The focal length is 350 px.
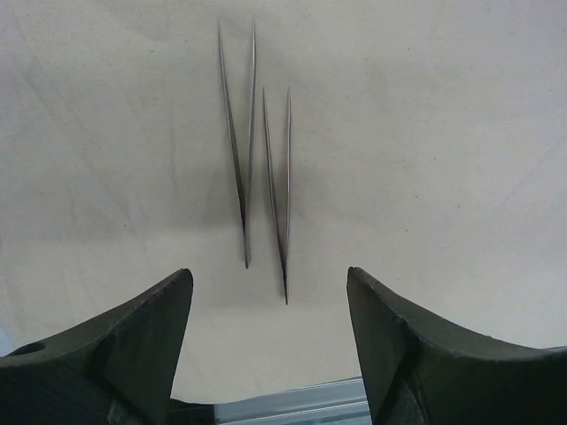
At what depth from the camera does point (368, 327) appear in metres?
0.114

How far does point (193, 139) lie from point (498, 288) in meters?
0.244

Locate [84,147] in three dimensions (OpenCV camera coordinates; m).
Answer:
(-0.102, -0.034, 0.171)

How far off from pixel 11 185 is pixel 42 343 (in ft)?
0.447

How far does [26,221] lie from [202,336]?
0.124 m

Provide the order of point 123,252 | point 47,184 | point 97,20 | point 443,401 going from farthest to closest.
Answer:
point 123,252, point 47,184, point 97,20, point 443,401

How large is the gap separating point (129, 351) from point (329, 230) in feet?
0.478

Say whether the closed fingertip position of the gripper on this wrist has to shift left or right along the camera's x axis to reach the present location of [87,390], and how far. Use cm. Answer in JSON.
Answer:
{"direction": "left", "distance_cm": 3.2}

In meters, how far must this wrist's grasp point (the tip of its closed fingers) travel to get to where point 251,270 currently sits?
0.071

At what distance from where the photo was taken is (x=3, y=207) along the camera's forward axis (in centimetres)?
17.7

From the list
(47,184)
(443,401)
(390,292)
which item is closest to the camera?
(443,401)

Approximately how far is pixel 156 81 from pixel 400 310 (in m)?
0.148

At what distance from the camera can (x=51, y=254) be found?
191mm

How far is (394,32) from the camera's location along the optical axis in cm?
17.2

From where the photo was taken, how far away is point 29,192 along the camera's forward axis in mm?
176

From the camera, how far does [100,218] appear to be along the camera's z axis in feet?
0.614

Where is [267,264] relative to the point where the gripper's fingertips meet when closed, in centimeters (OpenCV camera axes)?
(-0.6, 0.6, 6.8)

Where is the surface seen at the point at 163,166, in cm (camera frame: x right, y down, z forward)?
(-6.6, -2.6, 18.1)

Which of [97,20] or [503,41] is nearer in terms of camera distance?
[97,20]

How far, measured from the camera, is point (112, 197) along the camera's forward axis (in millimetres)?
184

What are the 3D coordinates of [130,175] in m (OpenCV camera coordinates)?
(-0.083, -0.021, 0.180)

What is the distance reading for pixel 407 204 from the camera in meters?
0.216

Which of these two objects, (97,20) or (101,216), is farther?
(101,216)

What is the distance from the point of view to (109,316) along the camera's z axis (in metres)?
0.092

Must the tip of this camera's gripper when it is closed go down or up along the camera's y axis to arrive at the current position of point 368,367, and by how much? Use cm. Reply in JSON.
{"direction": "down", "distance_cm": 2.6}

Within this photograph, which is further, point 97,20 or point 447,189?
point 447,189

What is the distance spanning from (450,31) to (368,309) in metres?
0.152
